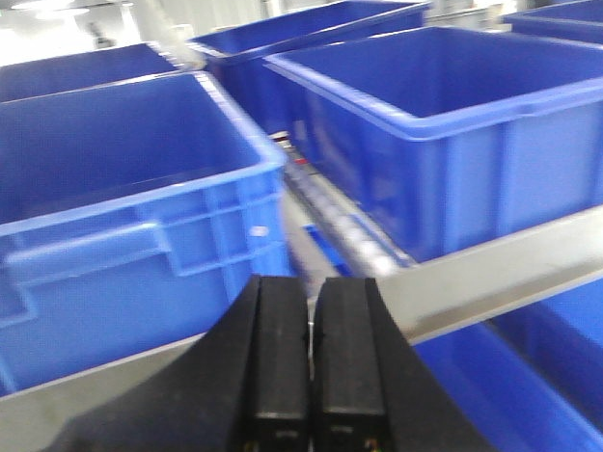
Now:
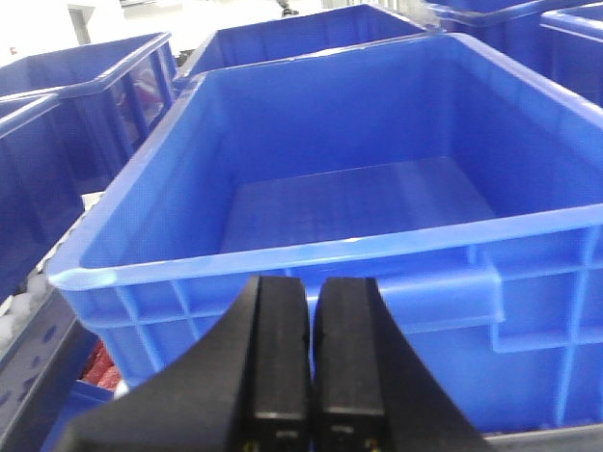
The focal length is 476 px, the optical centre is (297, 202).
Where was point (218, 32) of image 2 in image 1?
[3, 68]
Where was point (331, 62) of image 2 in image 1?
[102, 94]
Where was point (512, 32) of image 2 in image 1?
[252, 69]
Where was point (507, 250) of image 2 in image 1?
[164, 208]
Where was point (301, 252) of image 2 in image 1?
[25, 224]
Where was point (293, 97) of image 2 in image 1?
[67, 125]
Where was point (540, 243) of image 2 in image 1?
[183, 202]
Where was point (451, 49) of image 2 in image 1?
[190, 84]
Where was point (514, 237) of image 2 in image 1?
[162, 199]
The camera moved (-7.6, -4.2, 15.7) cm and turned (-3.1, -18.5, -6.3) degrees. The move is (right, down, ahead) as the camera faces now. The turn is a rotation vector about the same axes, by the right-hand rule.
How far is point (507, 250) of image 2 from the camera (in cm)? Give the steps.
Match in image 1: (164, 208)
Lens distortion: small
Corrected for the turn = (164, 208) rotated by (3.1, 18.5, 6.3) degrees = (322, 176)
Parallax in x = 322 − 507 = -185 px
Pixels from centre = 322 − 297 = 25 px
Depth = (focal length × move right − pixels from centre × move ahead) ÷ parallax = (476 × (-7.6) − 25 × 15.7) ÷ (-185) = (-3617.6 − 392.5) ÷ (-185) = -4010.1 ÷ (-185) = 21.7 cm
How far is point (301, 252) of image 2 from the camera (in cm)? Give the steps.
Match in image 1: (25, 224)
Lens distortion: small
Corrected for the turn = (25, 224) rotated by (3.1, 18.5, 6.3) degrees = (203, 178)
Parallax in x = 203 − 301 = -98 px
Pixels from centre = 203 − 297 = -94 px
Depth = (focal length × move right − pixels from centre × move ahead) ÷ parallax = (476 × (-7.6) − (-94) × 15.7) ÷ (-98) = (-3617.6 − (-1475.8)) ÷ (-98) = -2141.8 ÷ (-98) = 21.9 cm
